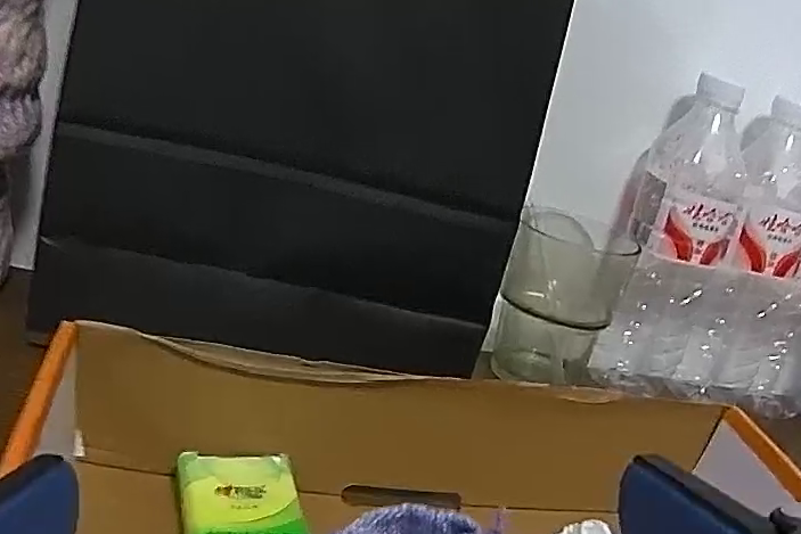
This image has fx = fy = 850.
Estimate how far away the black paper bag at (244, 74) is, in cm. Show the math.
Physical span ≈ 24.7 cm
Opposite edges: (72, 38), (540, 138)
Apparent span = √((540 − 72)² + (138 − 38)²) = 479 px
Distance from the camera = focal length × physical span ÷ apparent span = 850 × 24.7 ÷ 479 = 43.8 cm
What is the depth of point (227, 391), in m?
0.363
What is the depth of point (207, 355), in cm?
35.7
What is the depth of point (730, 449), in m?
0.393
